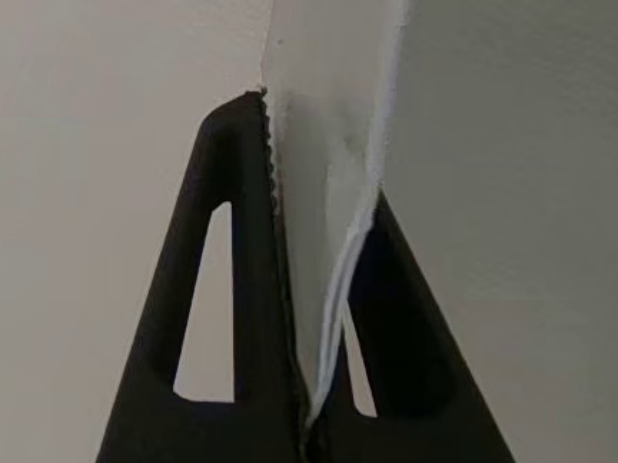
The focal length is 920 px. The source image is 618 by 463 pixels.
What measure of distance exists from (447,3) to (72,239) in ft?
0.455

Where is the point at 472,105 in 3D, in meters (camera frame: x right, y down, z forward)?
(0.027, -0.022, 0.162)

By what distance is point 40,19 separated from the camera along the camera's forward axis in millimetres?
208

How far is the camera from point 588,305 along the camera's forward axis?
173mm

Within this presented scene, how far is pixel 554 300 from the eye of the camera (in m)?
0.176

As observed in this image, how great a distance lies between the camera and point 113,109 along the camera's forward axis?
21.3cm

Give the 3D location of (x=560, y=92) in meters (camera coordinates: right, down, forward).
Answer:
(0.039, -0.022, 0.152)

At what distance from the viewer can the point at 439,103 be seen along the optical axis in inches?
6.50

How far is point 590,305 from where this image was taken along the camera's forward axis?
17.2cm

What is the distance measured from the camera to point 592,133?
0.153 m

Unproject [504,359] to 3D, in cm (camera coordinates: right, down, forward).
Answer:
(3.7, 2.5, 19.1)

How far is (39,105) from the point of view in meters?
0.228

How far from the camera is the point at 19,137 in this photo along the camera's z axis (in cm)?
23.9
